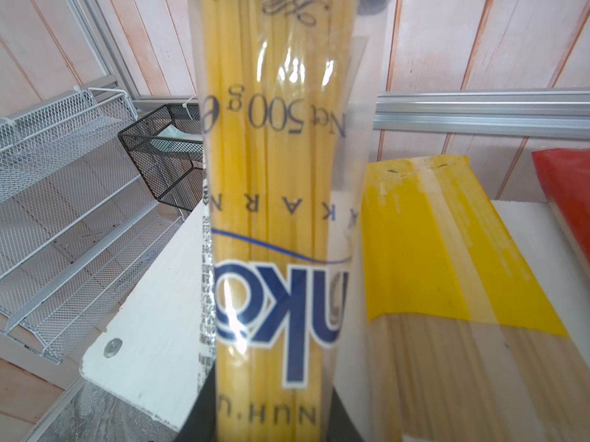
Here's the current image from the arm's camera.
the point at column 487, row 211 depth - 18 centimetres
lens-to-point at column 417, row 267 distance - 15 centimetres
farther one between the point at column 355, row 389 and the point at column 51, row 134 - The point at column 51, row 134
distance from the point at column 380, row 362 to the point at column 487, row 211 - 12 centimetres
